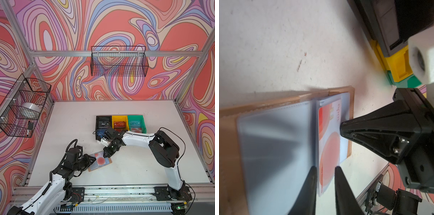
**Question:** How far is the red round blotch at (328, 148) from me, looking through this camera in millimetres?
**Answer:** 133

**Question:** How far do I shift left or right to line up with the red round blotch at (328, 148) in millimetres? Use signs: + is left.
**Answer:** -4

